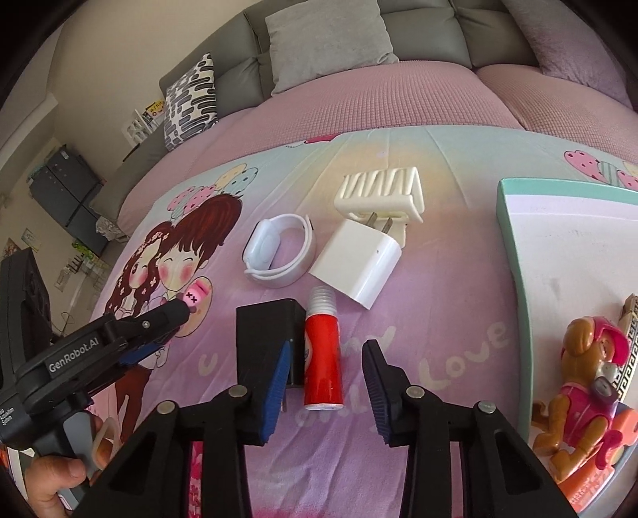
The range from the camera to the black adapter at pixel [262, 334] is thirteen centimetres.
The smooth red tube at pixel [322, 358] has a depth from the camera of twelve centimetres.
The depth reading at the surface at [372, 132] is twenty-five centimetres.
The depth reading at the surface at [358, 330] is fourteen centimetres.
